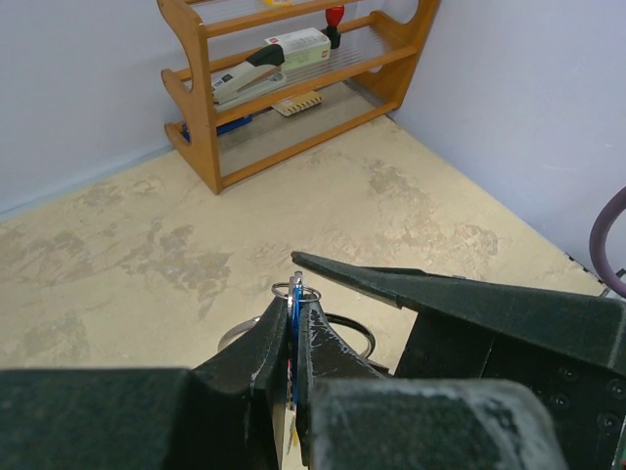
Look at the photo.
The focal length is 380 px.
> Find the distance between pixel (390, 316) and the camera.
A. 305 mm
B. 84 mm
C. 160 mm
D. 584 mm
D
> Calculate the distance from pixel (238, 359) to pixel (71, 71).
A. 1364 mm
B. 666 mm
B
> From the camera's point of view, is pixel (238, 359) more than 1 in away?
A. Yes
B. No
A
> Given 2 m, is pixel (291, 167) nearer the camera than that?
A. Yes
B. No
A
